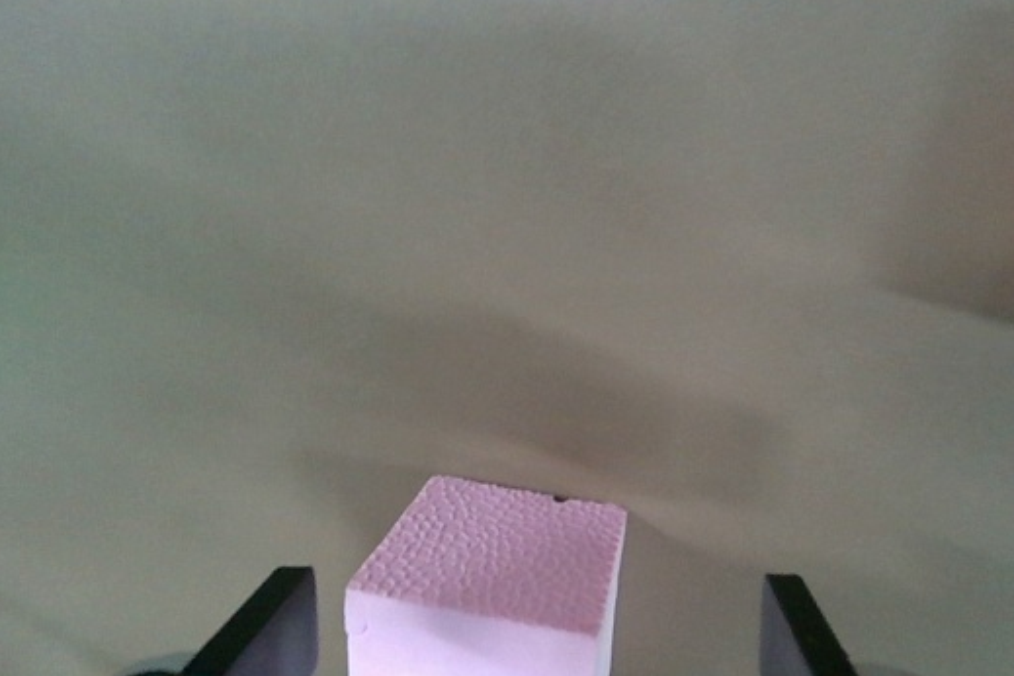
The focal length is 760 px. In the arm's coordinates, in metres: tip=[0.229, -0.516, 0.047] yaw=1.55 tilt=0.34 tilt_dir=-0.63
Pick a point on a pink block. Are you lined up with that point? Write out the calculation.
Pink block: at (479, 604)
Where the gripper would land: (542, 607)
Gap right in the picture ≈ -0.014 m
Gap up in the picture ≈ -0.002 m
Picture right, in the arm's axes = (cos(yaw), sin(yaw)) = (cos(1.55), sin(1.55)) = (0.021, 1.000)
Picture up, in the arm's axes = (-sin(yaw), cos(yaw)) = (-1.000, 0.021)
Move = gap right · picture right + gap up · picture up = -0.014 · (0.021, 1.000) + (-0.002) · (-1.000, 0.021) = (0.002, -0.014) m
Target = tip + move = (0.229, -0.516) + (0.002, -0.014) = (0.231, -0.530) m
Distance to move = √(0.002² + (-0.014)²) = 0.014 m
Lined up (within 0.02 m)? 0.014 < 0.02, so yes
